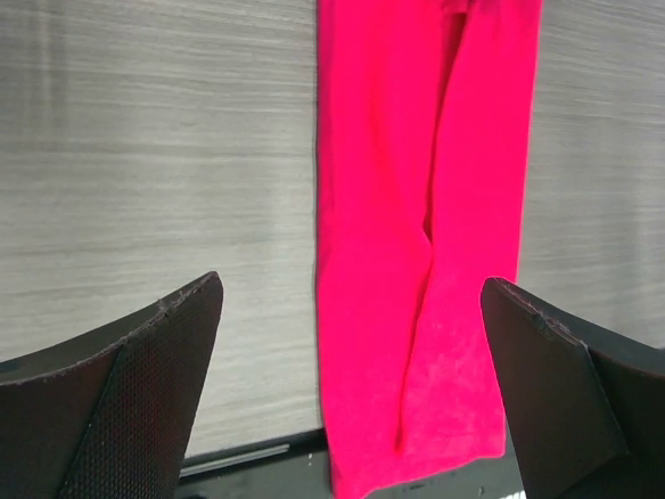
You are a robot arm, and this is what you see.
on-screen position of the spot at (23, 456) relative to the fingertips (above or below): Below.
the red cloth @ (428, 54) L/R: Right.
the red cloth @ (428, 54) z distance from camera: 370 millimetres.
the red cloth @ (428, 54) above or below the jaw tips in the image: Above.
